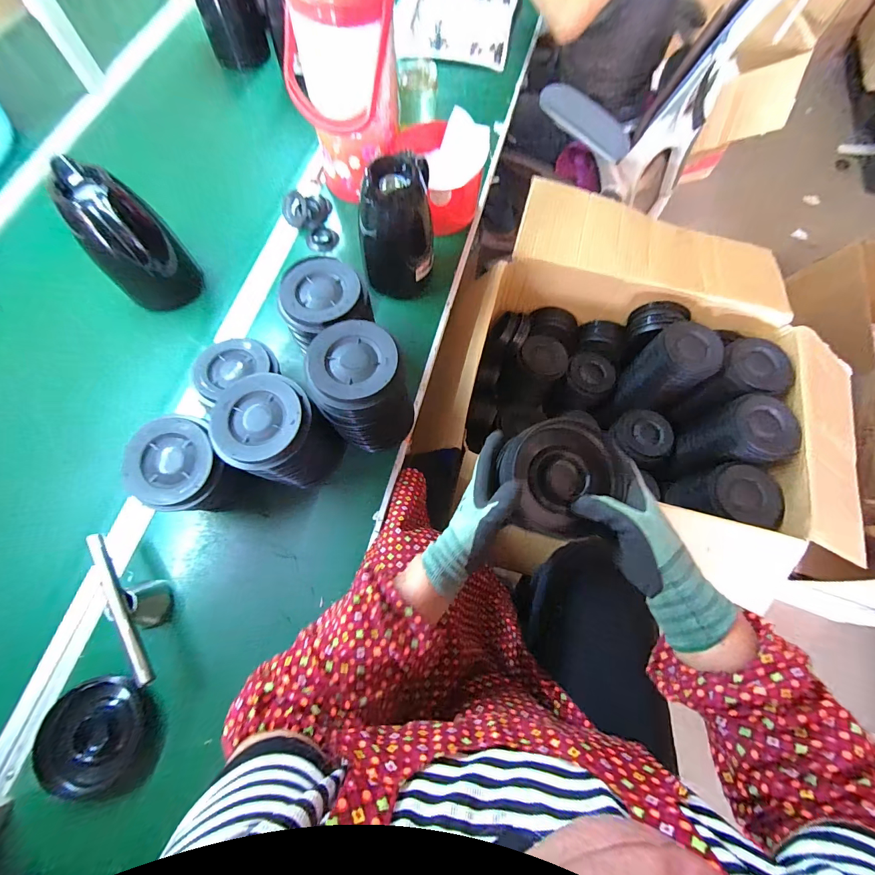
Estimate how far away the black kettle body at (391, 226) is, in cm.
65.0
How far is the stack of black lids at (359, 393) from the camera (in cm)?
55.7
